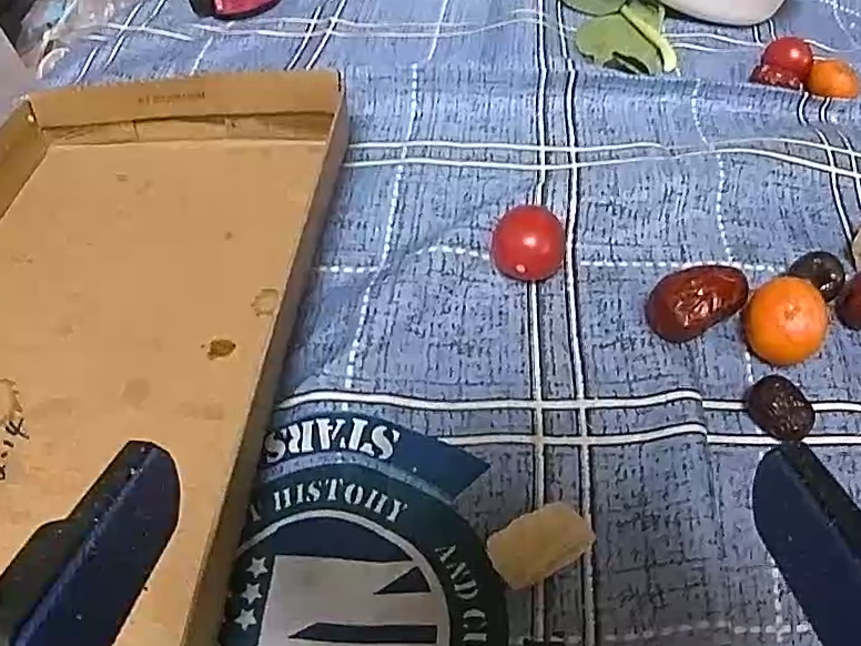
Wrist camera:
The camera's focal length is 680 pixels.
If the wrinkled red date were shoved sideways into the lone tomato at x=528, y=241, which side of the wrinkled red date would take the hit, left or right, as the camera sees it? Left
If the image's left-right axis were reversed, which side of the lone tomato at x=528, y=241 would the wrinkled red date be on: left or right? Left
